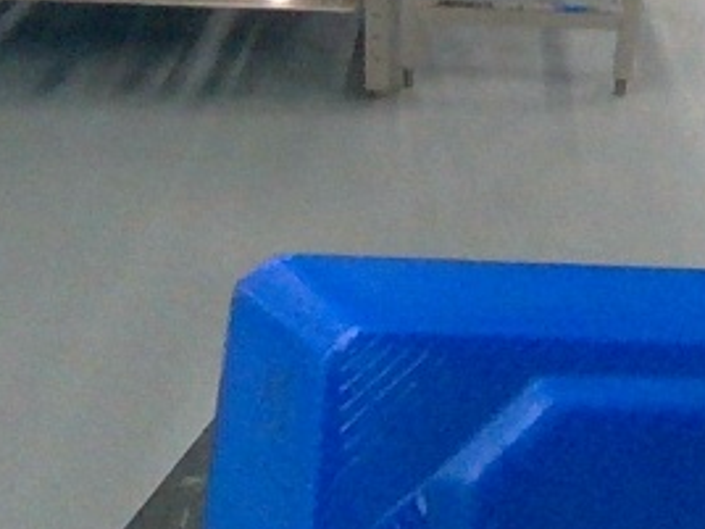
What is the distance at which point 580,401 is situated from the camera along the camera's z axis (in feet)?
0.195

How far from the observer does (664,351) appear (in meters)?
0.062

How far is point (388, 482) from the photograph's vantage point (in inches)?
2.52

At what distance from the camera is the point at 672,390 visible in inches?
2.33

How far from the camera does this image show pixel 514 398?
0.062 meters

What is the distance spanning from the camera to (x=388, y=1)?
2.148 meters

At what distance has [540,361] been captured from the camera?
63 mm
